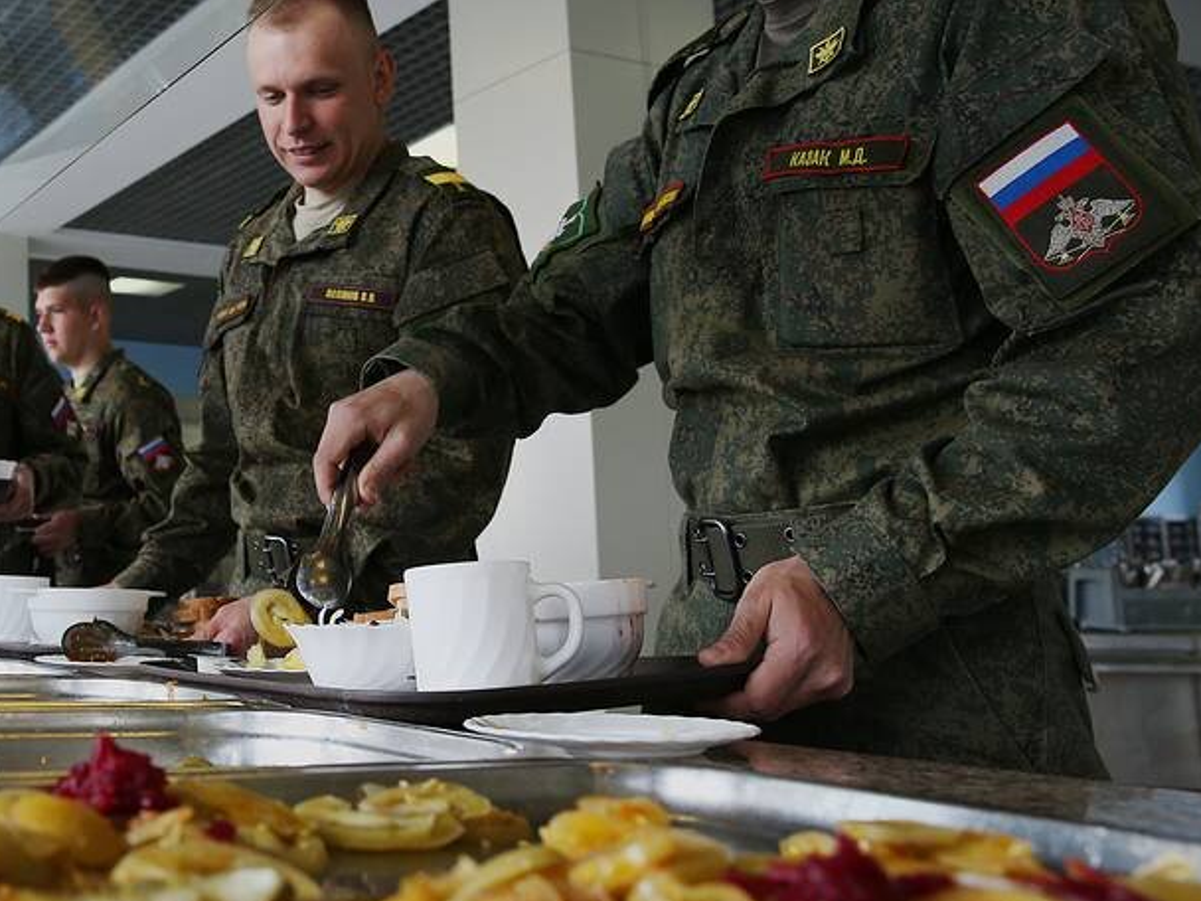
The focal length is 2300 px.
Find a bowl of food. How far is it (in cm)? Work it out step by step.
Position in the image: (85, 607)
Edges: (32, 615), (162, 595)
Size in the image = sqrt((162 - 32)^2 + (615 - 595)^2) = 132 px
Real size ≈ 11.4 cm
Depth = focal length * real size / size in the image = 2300 * 11.4 / 132 = 198.6 cm
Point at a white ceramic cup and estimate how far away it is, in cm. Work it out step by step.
Position in the image: (482, 625)
Edges: (407, 617), (581, 635)
Size in the image = sqrt((581 - 407)^2 + (635 - 617)^2) = 175 px
Real size ≈ 10.0 cm
Depth = focal length * real size / size in the image = 2300 * 10.0 / 175 = 131.4 cm
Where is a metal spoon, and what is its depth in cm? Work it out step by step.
Position in the image: (332, 548)
Edges: (317, 621), (356, 449)
Size in the image = sqrt((356 - 317)^2 + (621 - 449)^2) = 176 px
Real size ≈ 13.0 cm
Depth = focal length * real size / size in the image = 2300 * 13.0 / 176 = 169.9 cm
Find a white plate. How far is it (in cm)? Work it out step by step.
Position in the image: (613, 732)
Edges: (465, 726), (757, 736)
Size in the image = sqrt((757 - 465)^2 + (736 - 726)^2) = 292 px
Real size ≈ 14.2 cm
Depth = focal length * real size / size in the image = 2300 * 14.2 / 292 = 111.8 cm
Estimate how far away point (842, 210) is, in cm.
163.0
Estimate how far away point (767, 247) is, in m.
1.697
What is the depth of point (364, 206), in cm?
265.3
